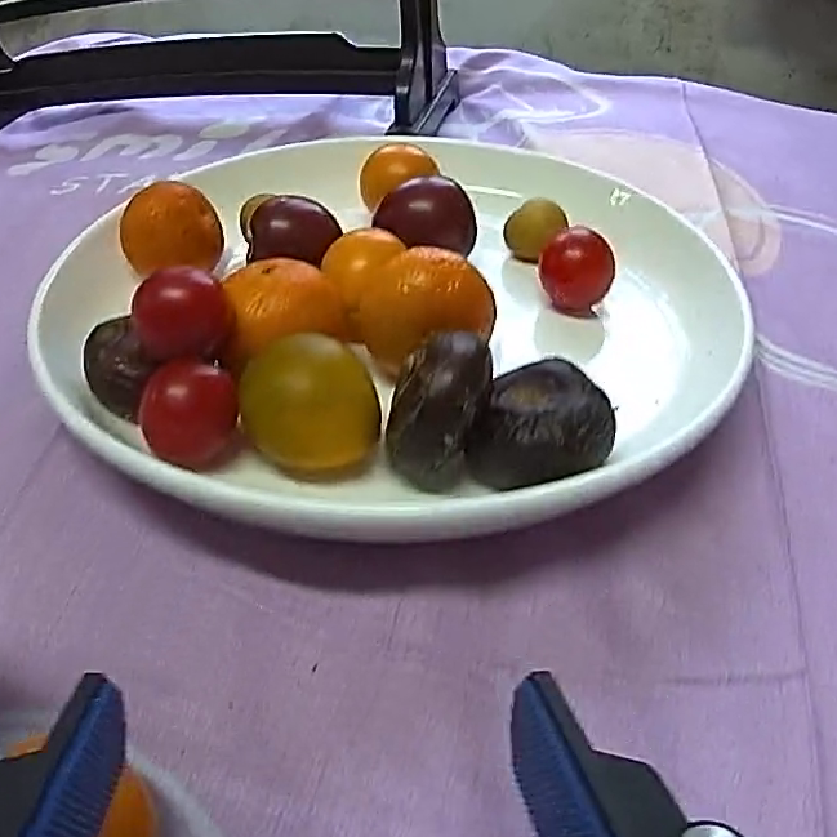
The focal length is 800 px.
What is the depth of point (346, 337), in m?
0.252
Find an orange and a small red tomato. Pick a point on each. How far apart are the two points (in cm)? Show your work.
Orange: pixel (169, 222), depth ≈ 29.0 cm
Small red tomato: pixel (190, 403), depth ≈ 21.9 cm
Offset across the image ≈ 8.1 cm
Depth offset = 29.0 − 21.9 = 7.1 cm
Straight-line distance = √(offset across the image² + depth offset²) = √(8.1² + 7.1²) = 10.8 cm
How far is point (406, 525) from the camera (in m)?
0.181
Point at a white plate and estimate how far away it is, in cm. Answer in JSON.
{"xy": [671, 338], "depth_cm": 26.2}
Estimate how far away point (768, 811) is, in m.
0.151
